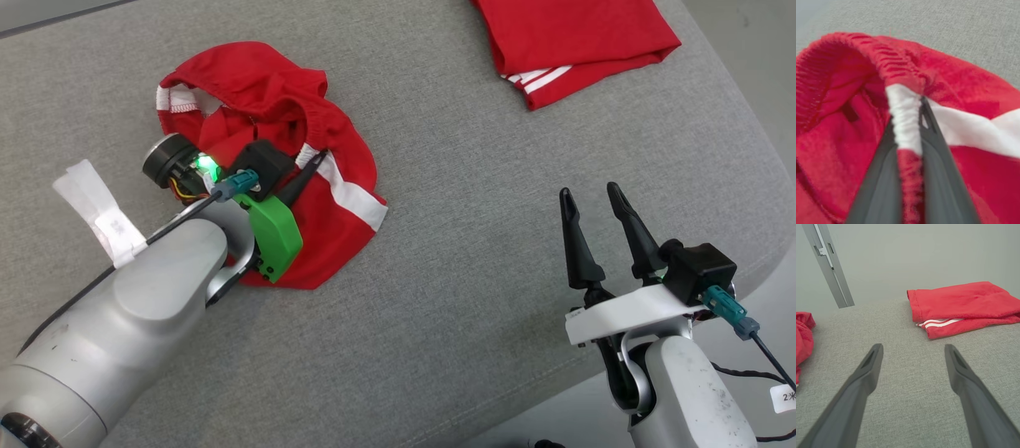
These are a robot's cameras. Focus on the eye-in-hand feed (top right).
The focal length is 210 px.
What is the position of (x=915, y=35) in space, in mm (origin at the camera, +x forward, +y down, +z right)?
(201, -76, 7)

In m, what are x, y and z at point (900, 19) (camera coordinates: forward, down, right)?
(0.222, -0.102, -0.008)

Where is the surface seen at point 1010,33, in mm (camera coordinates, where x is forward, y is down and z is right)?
(189, -72, 95)

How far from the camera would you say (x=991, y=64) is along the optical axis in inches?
6.65

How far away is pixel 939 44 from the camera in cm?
19.0

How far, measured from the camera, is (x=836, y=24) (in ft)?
0.79

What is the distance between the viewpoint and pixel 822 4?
55.7 cm

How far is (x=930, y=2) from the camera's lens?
234 millimetres

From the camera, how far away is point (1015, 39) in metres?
0.18

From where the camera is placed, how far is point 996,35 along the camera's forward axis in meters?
0.19

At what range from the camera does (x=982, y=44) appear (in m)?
0.18

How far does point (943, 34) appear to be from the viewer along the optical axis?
0.648 ft
